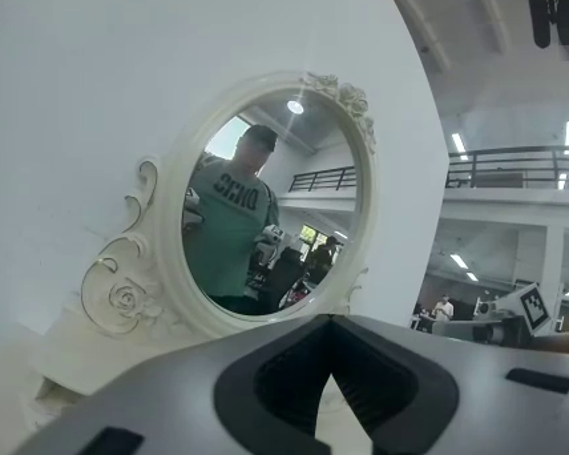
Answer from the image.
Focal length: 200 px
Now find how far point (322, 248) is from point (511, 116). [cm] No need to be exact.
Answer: About 492 cm
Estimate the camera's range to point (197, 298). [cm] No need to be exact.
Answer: About 35 cm
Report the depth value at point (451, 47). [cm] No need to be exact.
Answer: About 222 cm
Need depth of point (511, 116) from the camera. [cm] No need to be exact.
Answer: About 197 cm
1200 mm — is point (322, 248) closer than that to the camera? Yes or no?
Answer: Yes
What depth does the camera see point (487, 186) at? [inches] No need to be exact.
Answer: About 82 in
